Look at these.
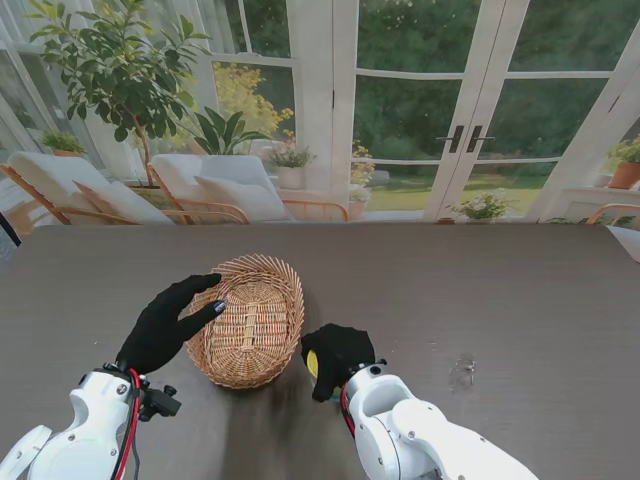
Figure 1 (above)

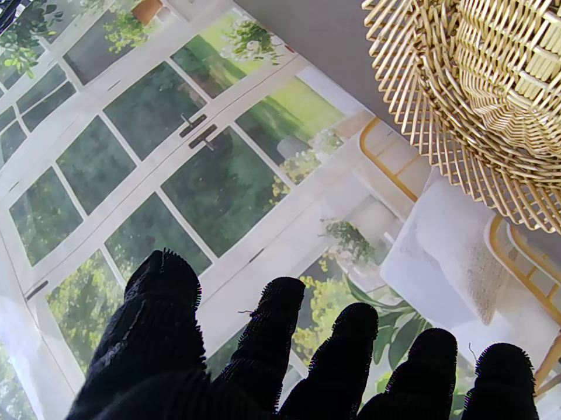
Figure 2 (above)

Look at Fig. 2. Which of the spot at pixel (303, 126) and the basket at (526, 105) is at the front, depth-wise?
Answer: It looks like the basket at (526, 105) is nearer.
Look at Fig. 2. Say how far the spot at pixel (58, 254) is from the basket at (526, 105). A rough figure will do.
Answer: roughly 87 centimeters
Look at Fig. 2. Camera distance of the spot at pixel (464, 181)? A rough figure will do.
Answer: I'd estimate 35 centimeters.
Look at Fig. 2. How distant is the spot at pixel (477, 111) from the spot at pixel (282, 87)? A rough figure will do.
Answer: ~48 centimeters
